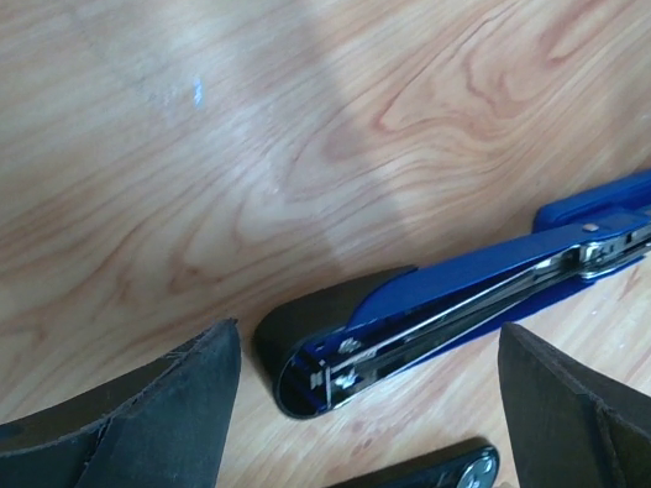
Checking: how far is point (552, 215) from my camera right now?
21.8 centimetres
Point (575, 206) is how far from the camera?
22.3 centimetres
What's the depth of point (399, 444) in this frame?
21.4 centimetres
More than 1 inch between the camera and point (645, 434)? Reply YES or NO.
YES
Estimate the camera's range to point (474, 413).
24.0 centimetres
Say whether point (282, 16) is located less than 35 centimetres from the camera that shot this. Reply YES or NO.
YES
